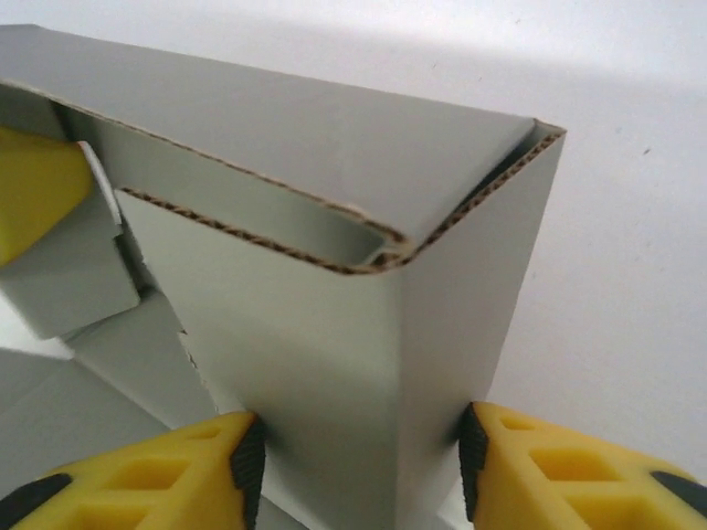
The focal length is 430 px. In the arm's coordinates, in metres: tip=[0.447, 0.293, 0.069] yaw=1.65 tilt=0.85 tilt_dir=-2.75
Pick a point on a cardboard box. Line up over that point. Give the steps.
Cardboard box: pixel (391, 256)
Going straight down, the gripper lands at: (360, 428)
Gap right in the image ~ 0.022 m
Gap up in the image ~ 0.019 m
Image right, in the arm's axes = (cos(yaw), sin(yaw)) = (cos(1.65), sin(1.65)) = (-0.079, 0.997)
Image up, in the arm's axes = (-sin(yaw), cos(yaw)) = (-0.997, -0.079)
Move = gap right * image right + gap up * image up = 0.022 * (-0.079, 0.997) + 0.019 * (-0.997, -0.079) = (-0.021, 0.020) m
New position = tip + move = (0.447, 0.293) + (-0.021, 0.020) = (0.426, 0.313) m
Length of the move = sqrt((-0.021)**2 + 0.020**2) = 0.029 m
Lined up before the move (within 0.02 m)? 0.029 >= 0.02, so no
